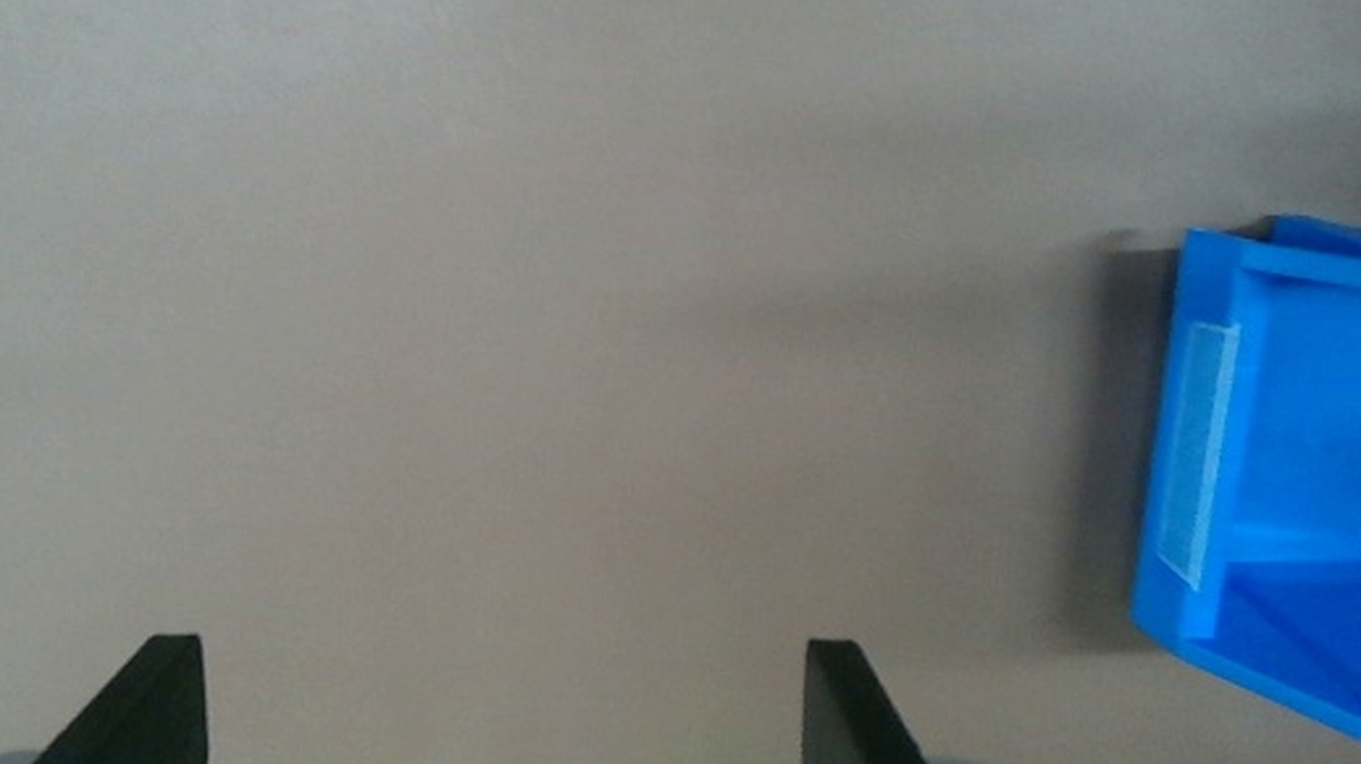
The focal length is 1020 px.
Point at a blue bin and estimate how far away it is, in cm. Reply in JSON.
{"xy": [1272, 552], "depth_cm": 62.8}
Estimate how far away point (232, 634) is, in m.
0.685
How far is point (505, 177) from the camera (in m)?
0.596
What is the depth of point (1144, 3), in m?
0.553
